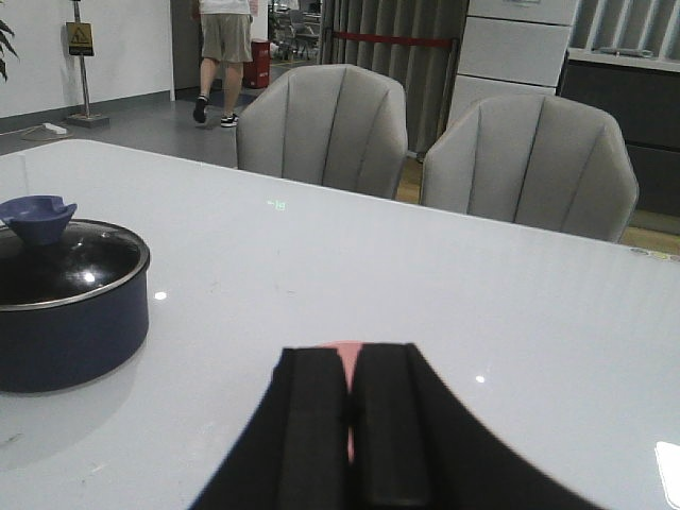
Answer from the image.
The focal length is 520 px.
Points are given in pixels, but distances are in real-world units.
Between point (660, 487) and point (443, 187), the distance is 93 centimeters.
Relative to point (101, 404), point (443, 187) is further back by 84 centimeters.
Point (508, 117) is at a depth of 129 centimeters.
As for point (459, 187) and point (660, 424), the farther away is point (459, 187).
